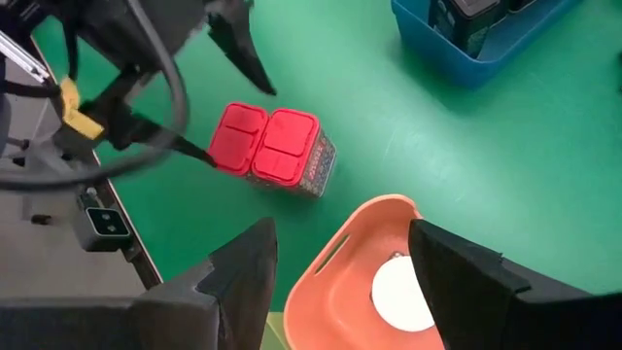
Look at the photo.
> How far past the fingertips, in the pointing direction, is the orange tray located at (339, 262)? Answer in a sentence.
To be level with the orange tray located at (339, 262), the gripper must still advance 0.151 metres.
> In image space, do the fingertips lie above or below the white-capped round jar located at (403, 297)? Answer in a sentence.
In the image, the fingertips are above the white-capped round jar located at (403, 297).
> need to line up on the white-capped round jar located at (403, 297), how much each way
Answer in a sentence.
To point right at the white-capped round jar located at (403, 297), I need to shift 0.044 metres to the right and 0.081 metres down.
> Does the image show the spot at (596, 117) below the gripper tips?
No.
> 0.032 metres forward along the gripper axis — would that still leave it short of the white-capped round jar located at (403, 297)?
yes
